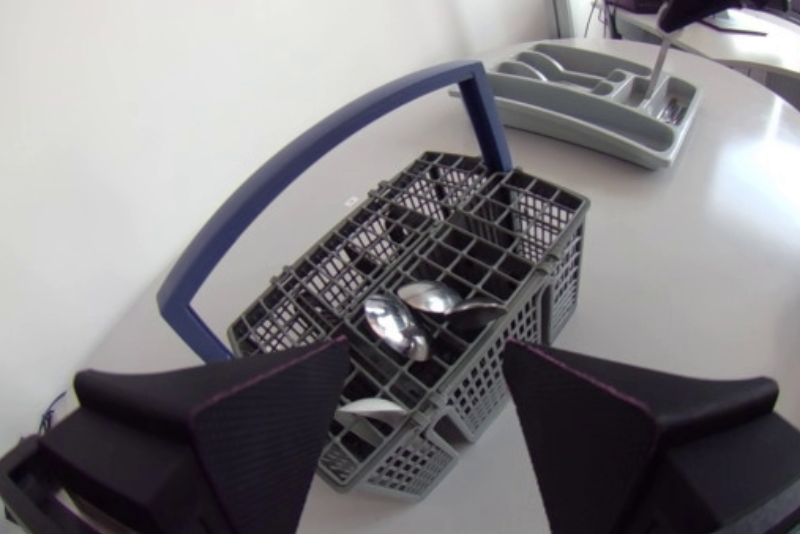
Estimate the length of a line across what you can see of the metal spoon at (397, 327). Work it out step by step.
Real size: about 3.9 cm
Edges: (368, 297), (428, 358)
Size in the image = sqrt((428 - 368)^2 + (358 - 297)^2) = 86 px
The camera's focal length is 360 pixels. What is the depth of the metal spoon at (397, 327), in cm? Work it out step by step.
Depth = focal length * real size / size in the image = 360 * 3.9 / 86 = 16.3 cm
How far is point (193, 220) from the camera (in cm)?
57.8
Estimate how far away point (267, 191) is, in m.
0.130
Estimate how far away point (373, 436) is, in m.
0.150
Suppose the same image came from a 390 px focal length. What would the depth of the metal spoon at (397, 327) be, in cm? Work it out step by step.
Depth = focal length * real size / size in the image = 390 * 3.9 / 86 = 17.7 cm
